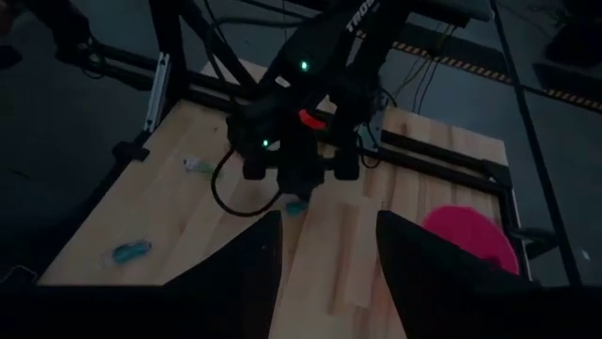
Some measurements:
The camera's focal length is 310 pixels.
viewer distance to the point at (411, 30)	264 cm
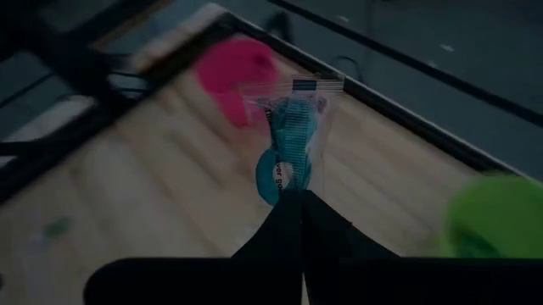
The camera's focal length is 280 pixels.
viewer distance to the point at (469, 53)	164 cm
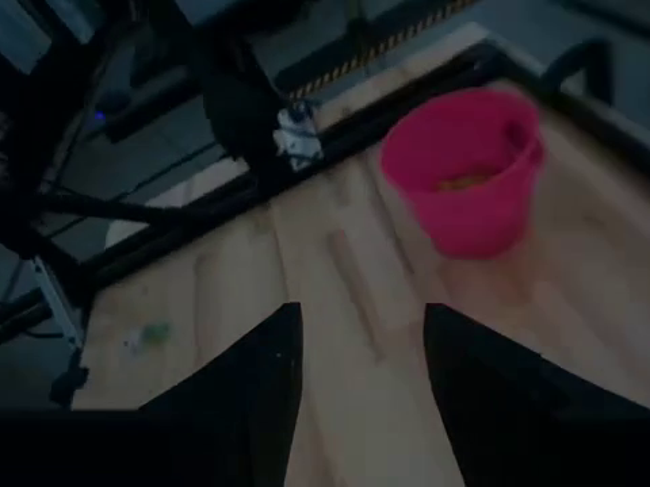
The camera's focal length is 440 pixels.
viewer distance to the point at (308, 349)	47 cm
